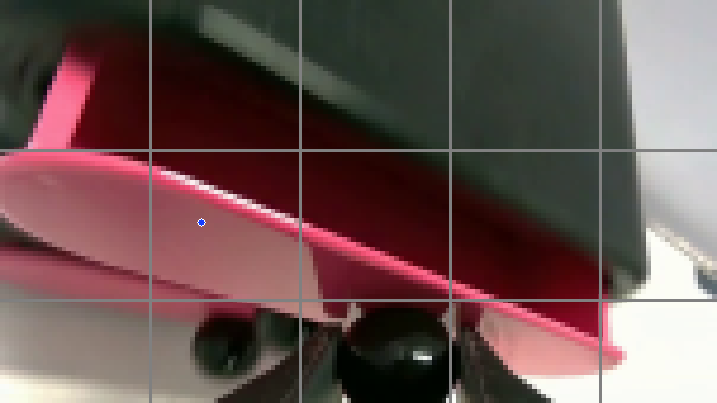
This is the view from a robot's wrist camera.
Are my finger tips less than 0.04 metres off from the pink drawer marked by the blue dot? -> No.
